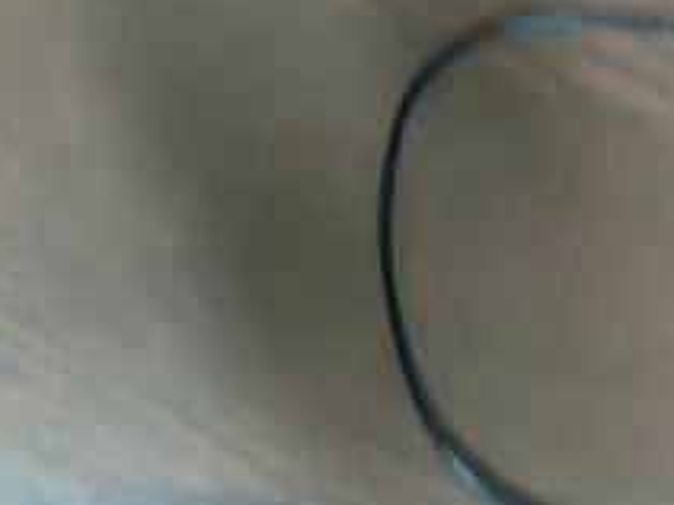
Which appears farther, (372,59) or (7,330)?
(372,59)

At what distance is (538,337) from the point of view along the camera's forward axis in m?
0.396

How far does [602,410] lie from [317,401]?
0.104 meters

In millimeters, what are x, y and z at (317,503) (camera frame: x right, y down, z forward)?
(-8, 87, 370)

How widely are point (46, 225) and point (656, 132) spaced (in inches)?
9.45

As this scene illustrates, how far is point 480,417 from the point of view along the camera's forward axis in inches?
15.17

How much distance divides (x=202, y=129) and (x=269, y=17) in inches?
2.15

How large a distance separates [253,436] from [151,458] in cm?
3.7

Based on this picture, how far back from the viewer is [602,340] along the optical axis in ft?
1.309

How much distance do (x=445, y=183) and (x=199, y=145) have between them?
9.5cm

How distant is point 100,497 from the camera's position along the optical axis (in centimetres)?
35.9

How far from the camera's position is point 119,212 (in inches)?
15.05

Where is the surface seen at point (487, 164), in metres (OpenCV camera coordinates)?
(0.057, -0.035, 0.408)

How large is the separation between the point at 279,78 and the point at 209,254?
0.248ft

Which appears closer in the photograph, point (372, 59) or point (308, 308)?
point (308, 308)

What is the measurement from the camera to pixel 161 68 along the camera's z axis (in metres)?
0.397

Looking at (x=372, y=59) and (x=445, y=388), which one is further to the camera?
(x=372, y=59)

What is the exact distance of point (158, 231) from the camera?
383 millimetres

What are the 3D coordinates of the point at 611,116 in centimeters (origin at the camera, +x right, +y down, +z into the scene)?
(10.7, -5.4, 42.1)

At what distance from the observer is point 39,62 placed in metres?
0.390

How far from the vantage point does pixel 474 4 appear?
423mm
